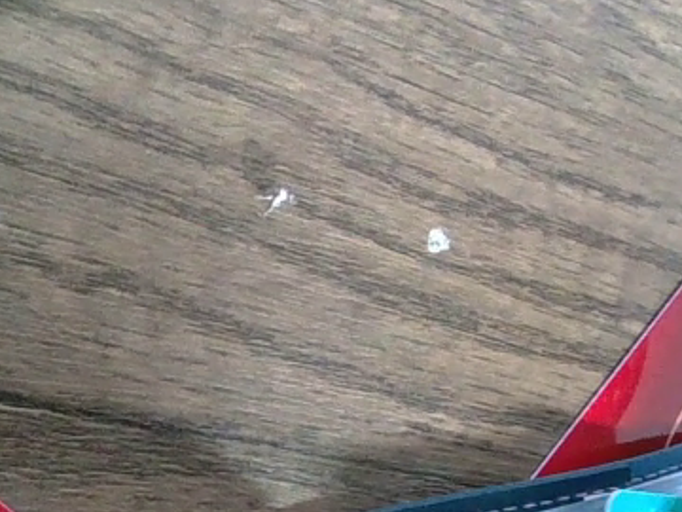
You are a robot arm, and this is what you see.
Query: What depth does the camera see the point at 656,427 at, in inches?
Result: Roughly 5.0 inches.
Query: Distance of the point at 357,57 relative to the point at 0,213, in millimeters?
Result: Roughly 53 millimeters.
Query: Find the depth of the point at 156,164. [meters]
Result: Roughly 0.093 meters.
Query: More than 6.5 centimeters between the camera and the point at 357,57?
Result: Yep.
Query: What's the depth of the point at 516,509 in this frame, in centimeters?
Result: Roughly 11.0 centimeters.
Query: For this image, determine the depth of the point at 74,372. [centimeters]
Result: Roughly 8.6 centimeters.
